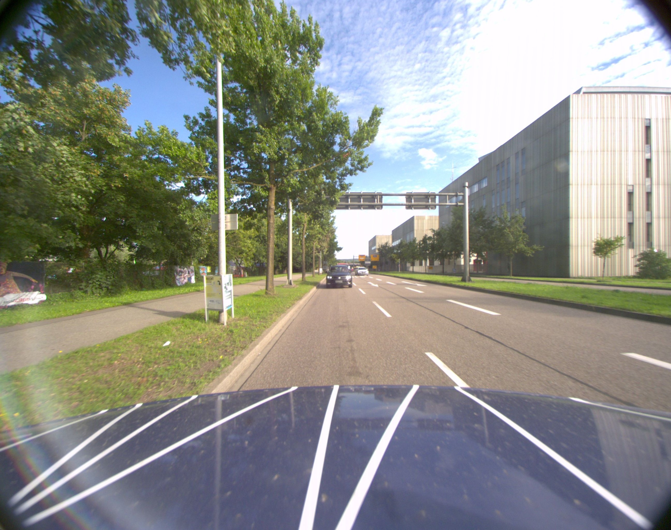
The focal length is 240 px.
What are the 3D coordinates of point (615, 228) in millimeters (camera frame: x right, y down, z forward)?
(35626, -4969, 30091)

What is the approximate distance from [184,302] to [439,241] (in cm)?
4911

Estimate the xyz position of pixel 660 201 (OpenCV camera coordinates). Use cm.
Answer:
(4140, -843, 3013)

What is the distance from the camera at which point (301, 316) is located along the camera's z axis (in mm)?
7852

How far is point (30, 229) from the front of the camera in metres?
5.95

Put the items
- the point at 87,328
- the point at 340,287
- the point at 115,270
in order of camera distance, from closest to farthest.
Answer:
the point at 87,328 → the point at 115,270 → the point at 340,287

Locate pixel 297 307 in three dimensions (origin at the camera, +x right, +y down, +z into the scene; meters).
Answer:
(-1.48, 1.49, 8.76)

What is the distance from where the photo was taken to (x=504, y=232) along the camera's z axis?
1222 inches

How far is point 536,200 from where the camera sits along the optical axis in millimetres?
35384

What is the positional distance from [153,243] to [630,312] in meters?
19.1

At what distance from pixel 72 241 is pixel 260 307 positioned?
263 inches

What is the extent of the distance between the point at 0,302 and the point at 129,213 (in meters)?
4.95

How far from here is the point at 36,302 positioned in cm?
893

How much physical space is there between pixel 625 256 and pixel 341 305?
42045 millimetres

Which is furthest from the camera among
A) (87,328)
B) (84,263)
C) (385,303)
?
(84,263)

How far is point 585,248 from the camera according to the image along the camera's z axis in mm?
30172

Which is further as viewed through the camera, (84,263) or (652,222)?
(652,222)

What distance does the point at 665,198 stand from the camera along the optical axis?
99.2 feet

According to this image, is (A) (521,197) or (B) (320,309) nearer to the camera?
(B) (320,309)

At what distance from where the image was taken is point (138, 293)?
1460 cm

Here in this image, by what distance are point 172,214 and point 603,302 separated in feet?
64.0

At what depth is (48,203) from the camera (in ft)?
23.4

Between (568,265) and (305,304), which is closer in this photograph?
(305,304)
